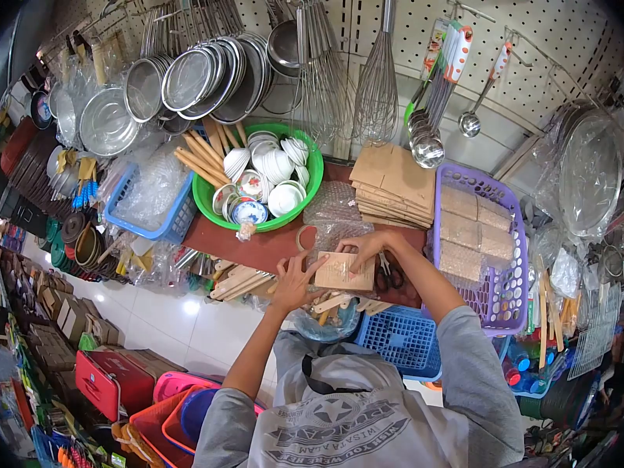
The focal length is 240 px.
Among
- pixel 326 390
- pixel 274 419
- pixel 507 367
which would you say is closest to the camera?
pixel 274 419

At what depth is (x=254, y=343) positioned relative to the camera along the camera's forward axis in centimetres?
43.4

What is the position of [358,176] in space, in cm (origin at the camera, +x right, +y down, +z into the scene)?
(11.4, -14.2, 56.9)

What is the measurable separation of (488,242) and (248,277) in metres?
0.889

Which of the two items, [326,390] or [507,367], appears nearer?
[326,390]

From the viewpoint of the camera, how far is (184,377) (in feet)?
3.160

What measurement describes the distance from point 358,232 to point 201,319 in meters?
4.243

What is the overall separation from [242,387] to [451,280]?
544 mm

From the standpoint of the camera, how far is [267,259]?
0.631 metres

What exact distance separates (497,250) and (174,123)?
0.944 metres

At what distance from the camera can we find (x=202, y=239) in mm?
662

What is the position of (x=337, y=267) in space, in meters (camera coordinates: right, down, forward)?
(0.057, 0.076, 0.535)

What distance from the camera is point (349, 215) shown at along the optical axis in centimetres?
66.5

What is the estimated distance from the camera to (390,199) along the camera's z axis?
546 millimetres

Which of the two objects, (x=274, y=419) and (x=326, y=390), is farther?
(x=326, y=390)

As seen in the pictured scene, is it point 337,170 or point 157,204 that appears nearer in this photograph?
point 157,204

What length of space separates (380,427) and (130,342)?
1932 millimetres

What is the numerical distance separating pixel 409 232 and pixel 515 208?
1.238 feet

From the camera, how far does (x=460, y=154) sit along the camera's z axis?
59.8cm

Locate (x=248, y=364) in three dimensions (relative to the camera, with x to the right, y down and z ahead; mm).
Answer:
(-121, 251, 401)

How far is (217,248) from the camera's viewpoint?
64.8cm

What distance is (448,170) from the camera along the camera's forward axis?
623 millimetres

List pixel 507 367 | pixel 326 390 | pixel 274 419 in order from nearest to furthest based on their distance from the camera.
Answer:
1. pixel 274 419
2. pixel 326 390
3. pixel 507 367
